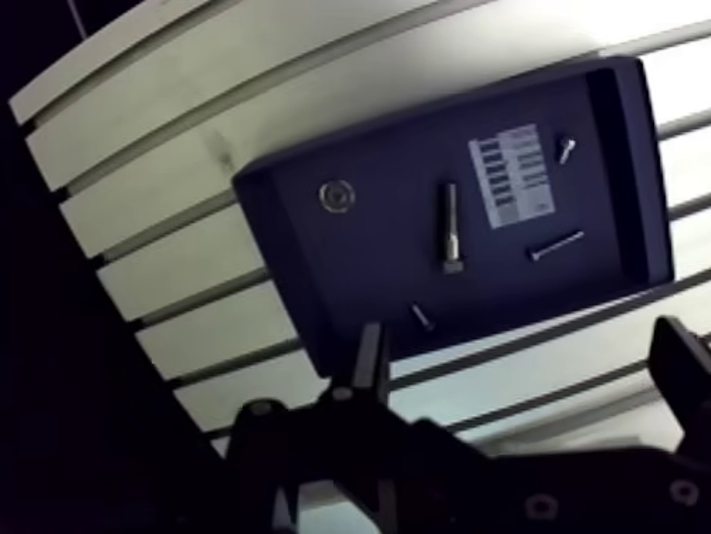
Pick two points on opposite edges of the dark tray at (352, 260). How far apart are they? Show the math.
True size: about 20.7 cm
Edges: (273, 278), (657, 160)
Apparent size = sqrt((657 - 273)^2 + (278 - 160)^2) = 402 px
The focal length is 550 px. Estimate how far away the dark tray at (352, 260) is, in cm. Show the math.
Distance from the camera = focal length * true size / apparent size = 550 * 20.7 / 402 = 28.3 cm
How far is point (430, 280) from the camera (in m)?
0.306
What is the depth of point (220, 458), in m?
0.381
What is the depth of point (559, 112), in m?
0.266
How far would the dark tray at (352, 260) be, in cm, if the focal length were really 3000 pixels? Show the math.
Distance from the camera = focal length * true size / apparent size = 3000 * 20.7 / 402 = 154.5 cm
